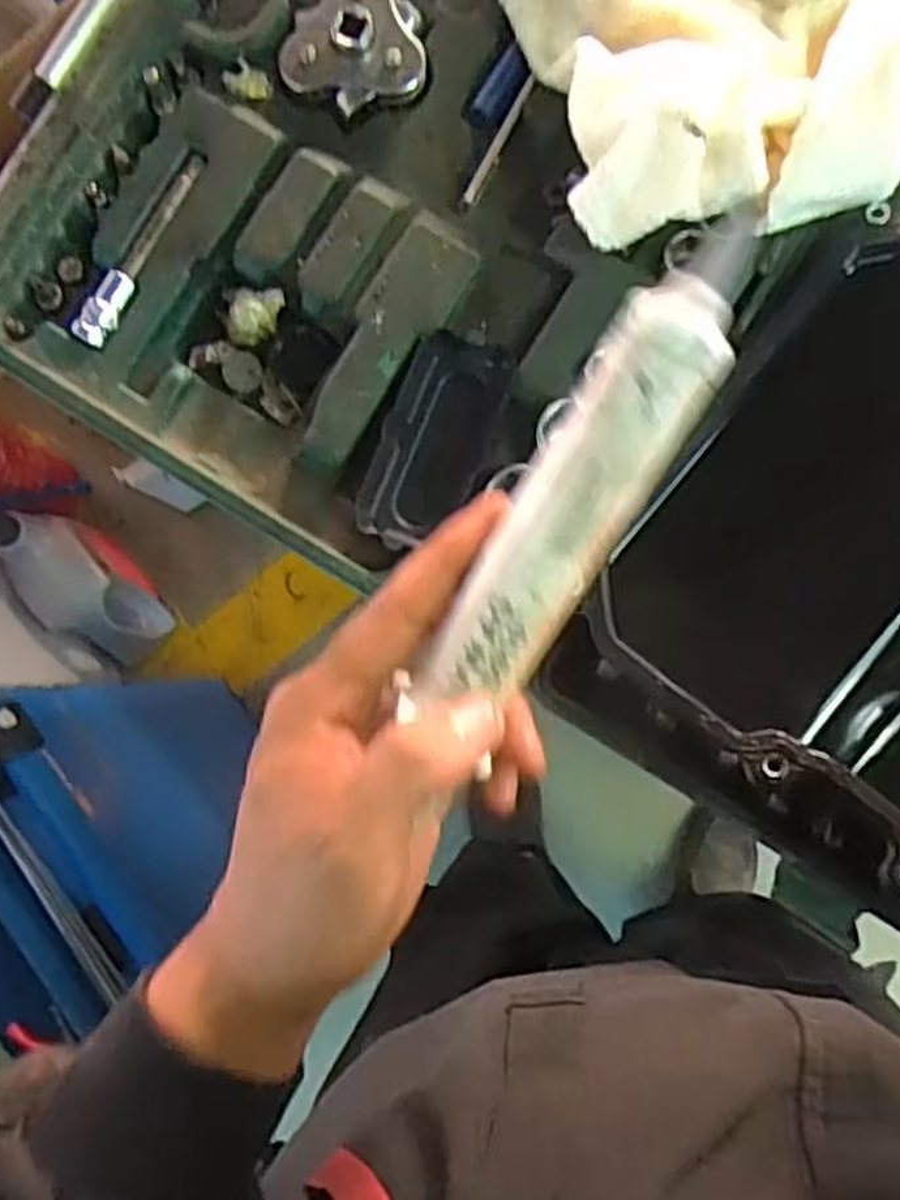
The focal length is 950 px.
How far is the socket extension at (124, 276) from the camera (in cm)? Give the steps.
Endpoints: (204, 164), (77, 341)
True size ≈ 11.4 cm
Size in pixels = √((204 − 77)² + (341 − 164)²) = 218 px
Depth = focal length × true size ÷ size in pixels = 950 × 11.4 ÷ 218 = 49.7 cm
